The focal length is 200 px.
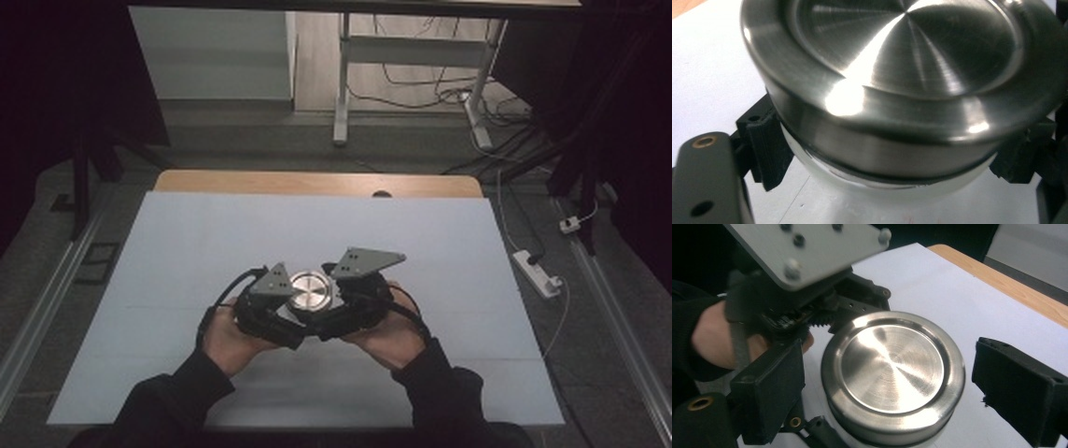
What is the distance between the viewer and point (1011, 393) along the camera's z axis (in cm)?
7.2

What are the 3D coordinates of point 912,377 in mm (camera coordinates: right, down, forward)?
(22, 22, 105)

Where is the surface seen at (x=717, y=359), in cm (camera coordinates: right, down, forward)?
(-12.1, 1.9, 15.9)

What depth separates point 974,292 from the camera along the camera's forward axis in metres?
0.408

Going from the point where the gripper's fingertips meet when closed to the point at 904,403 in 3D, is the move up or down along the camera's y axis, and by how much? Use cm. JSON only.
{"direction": "down", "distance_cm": 2.6}

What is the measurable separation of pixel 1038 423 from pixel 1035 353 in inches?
12.12

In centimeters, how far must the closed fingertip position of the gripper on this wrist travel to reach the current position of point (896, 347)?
0.7

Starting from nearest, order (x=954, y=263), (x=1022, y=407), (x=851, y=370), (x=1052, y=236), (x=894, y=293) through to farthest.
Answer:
(x=1022, y=407) < (x=851, y=370) < (x=894, y=293) < (x=954, y=263) < (x=1052, y=236)

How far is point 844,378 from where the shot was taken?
10.4 centimetres

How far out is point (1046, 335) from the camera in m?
0.324

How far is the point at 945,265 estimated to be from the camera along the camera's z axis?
1.578 ft

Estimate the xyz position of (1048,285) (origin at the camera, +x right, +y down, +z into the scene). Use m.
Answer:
(1.415, -0.400, 1.592)

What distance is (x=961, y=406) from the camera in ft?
0.807

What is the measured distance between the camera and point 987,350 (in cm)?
8.4

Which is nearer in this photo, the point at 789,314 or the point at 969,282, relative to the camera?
the point at 789,314

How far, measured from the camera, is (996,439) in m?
0.220

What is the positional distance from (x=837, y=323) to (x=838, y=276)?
0.049m

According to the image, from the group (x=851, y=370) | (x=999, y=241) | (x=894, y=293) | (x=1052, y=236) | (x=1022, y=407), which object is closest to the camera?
(x=1022, y=407)

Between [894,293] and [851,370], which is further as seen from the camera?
[894,293]

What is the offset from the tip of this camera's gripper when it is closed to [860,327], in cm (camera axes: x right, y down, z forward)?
(-1.5, -1.1, 1.1)

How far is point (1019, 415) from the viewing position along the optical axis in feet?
0.228

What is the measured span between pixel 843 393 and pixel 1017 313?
386mm

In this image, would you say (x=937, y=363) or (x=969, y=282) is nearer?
(x=937, y=363)

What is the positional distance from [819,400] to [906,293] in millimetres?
264

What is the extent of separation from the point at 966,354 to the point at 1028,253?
192.6cm

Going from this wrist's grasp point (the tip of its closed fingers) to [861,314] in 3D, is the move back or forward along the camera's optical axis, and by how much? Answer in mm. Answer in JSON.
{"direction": "forward", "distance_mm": 30}

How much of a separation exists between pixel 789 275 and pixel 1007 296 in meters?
0.446
